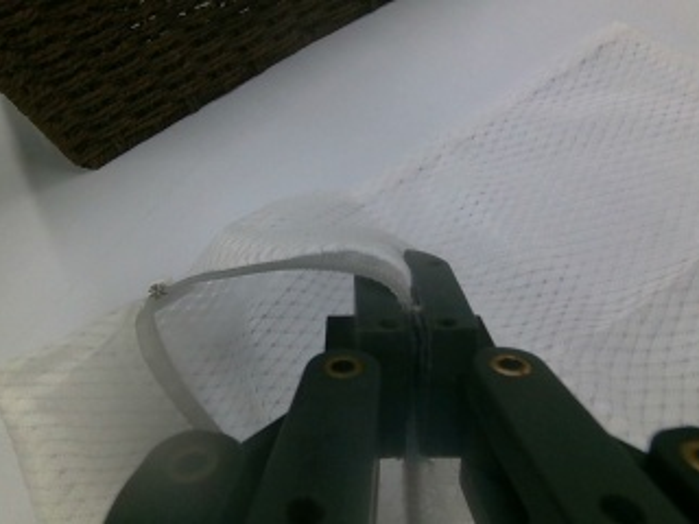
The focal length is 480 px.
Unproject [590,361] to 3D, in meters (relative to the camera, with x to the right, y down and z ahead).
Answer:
(0.095, 0.039, 0.186)

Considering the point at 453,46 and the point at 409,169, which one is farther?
the point at 453,46

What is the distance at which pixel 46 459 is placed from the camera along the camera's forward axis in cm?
21.1

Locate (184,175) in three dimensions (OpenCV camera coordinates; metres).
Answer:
(-0.104, -0.054, 0.299)

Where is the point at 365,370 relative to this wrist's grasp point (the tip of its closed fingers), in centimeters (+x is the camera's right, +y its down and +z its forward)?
(-0.8, 1.0, -4.1)

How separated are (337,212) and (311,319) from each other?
65 millimetres

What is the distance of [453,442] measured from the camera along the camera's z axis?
0.080m

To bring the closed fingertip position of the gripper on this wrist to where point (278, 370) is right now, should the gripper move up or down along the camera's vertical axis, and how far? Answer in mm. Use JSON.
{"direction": "down", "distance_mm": 41}

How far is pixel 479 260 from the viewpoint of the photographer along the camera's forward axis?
0.725ft

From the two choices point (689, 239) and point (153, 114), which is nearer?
point (689, 239)

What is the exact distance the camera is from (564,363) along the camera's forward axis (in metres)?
0.188

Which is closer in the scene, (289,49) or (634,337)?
(634,337)

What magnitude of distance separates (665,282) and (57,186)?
35.8 cm

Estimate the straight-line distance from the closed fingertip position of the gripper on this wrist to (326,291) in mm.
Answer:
115

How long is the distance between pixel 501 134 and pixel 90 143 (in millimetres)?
256

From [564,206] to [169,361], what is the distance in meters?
0.203

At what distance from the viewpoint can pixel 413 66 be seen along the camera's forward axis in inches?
12.21

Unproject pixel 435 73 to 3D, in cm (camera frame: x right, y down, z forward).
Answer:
(5.5, -12.1, 30.2)

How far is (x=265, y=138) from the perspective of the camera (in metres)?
0.303

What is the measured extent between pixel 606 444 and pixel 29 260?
1.066ft

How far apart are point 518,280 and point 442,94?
13.7cm

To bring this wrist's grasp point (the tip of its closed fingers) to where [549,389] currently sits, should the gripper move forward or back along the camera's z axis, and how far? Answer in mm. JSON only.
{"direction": "back", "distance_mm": 47}

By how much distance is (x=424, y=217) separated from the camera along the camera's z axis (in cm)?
24.1

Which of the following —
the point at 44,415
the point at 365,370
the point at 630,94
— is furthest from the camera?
the point at 630,94

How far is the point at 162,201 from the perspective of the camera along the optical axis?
291 mm

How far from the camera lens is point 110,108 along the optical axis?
0.986 ft

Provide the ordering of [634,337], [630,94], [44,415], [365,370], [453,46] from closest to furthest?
1. [365,370]
2. [634,337]
3. [44,415]
4. [630,94]
5. [453,46]
